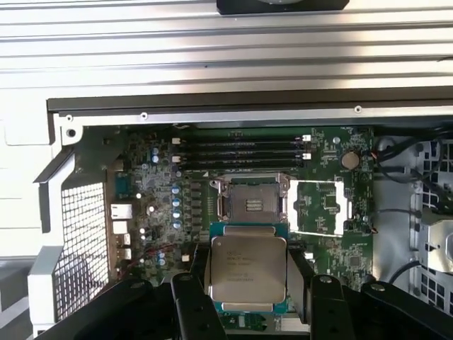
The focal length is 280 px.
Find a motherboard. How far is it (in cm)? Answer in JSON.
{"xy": [191, 180], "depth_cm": 33.4}
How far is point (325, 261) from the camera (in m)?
0.339
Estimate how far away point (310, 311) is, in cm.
9.4
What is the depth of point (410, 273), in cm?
35.5
